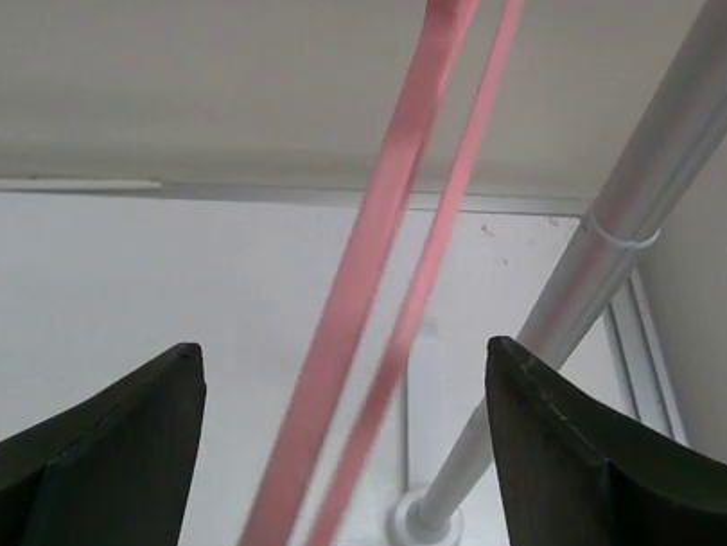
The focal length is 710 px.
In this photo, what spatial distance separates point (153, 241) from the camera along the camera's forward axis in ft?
2.311

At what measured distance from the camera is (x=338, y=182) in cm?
76.9

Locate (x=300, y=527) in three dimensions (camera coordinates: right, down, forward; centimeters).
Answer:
(-5.1, 20.5, 57.6)

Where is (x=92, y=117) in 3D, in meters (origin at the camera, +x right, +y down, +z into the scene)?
(-0.259, -0.149, 0.677)

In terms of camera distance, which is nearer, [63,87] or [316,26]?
[316,26]

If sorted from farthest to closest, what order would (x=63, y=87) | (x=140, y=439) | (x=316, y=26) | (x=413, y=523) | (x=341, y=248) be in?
(x=341, y=248) → (x=63, y=87) → (x=316, y=26) → (x=413, y=523) → (x=140, y=439)

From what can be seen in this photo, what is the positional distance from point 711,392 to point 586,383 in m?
0.120

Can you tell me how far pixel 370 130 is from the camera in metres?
0.709

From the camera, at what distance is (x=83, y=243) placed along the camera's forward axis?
0.694 metres

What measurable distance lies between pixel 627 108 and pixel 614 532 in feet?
2.274

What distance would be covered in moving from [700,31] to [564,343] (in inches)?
4.98

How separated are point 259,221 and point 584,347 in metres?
0.351

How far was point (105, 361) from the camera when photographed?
63.2 cm

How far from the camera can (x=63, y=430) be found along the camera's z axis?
0.096 meters

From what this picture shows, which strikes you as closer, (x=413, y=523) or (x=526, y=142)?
(x=413, y=523)

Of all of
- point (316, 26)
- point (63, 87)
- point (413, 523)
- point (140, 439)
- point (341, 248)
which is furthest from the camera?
point (341, 248)

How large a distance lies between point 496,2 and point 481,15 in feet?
0.054

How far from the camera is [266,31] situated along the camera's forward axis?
59.8cm

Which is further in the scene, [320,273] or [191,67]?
[320,273]

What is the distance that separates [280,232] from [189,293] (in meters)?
0.114

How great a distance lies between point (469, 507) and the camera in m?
0.598

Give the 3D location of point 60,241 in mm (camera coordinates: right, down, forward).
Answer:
(-296, -31, 692)

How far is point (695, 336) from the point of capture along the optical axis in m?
0.703
